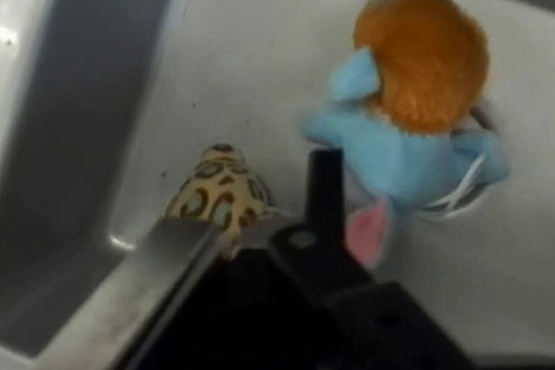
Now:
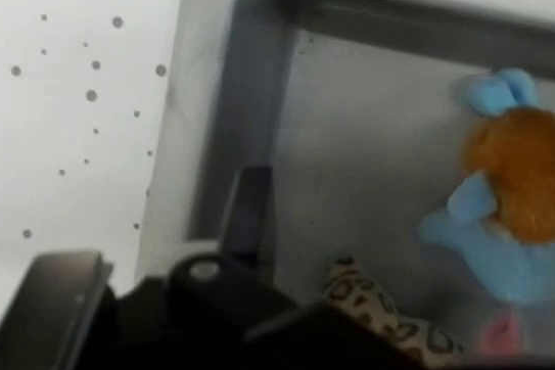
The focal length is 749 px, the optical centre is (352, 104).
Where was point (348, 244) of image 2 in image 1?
[230, 131]
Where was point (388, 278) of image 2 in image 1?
[268, 173]
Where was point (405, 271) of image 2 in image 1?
[286, 167]
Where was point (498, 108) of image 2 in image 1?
out of view
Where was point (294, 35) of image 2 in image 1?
out of view
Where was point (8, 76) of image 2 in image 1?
out of view
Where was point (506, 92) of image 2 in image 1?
out of view
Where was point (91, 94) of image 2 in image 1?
out of view
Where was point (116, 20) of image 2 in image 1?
out of view
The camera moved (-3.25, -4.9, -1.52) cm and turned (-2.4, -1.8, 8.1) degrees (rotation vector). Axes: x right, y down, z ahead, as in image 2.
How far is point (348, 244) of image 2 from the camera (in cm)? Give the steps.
In image 1: (230, 131)
Lens distortion: small
With the camera's turn undone = (230, 131) rotated by (2.4, 1.8, -8.1) degrees = (257, 115)
Disparity in y = 115 − 244 = -129 px
Pixels from centre = 115 − 104 = 11 px
Depth = (focal length × move down − pixels from centre × move ahead) ÷ disparity = (749 × (-4.9) − 11 × (-1.52)) ÷ (-129) = (-3670.1 − (-16.72)) ÷ (-129) = -3653.38 ÷ (-129) = 28.3 cm
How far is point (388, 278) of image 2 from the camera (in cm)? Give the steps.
In image 1: (268, 173)
Lens distortion: small
With the camera's turn undone = (268, 173) rotated by (2.4, 1.8, -8.1) degrees = (300, 151)
Disparity in y = 151 − 278 = -127 px
Pixels from centre = 151 − 104 = 47 px
Depth = (focal length × move down − pixels from centre × move ahead) ÷ disparity = (749 × (-4.9) − 47 × (-1.52)) ÷ (-127) = (-3670.1 − (-71.44)) ÷ (-127) = -3598.66 ÷ (-127) = 28.3 cm
